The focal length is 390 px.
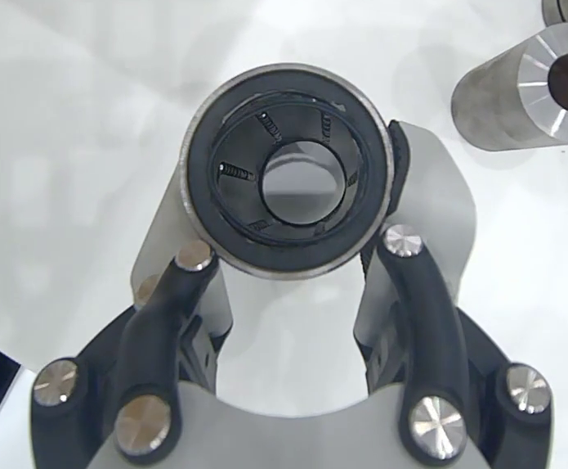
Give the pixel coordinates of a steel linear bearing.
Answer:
(288,170)

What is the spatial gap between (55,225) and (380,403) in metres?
0.152

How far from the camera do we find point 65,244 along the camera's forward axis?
169 millimetres

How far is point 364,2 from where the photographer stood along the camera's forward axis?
0.488ft

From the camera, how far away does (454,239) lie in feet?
0.297

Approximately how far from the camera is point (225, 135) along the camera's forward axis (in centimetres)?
9.3

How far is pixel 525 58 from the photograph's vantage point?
0.339ft

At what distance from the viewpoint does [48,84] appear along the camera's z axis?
0.159 m

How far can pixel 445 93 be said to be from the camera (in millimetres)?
154

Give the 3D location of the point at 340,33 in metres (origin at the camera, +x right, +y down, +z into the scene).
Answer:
(0.022, -0.084, 0.151)

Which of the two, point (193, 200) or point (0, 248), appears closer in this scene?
point (193, 200)

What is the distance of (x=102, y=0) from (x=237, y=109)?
0.376 feet

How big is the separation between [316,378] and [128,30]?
6.55 inches

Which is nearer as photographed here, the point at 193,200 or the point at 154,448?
the point at 154,448

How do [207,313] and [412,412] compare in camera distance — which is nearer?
[412,412]

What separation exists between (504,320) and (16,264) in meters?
0.207

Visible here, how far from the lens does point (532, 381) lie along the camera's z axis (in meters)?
0.074

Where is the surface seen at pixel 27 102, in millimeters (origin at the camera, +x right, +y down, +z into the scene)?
(-110, -55, 160)

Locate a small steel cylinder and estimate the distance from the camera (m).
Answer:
(539, 92), 0.105 m
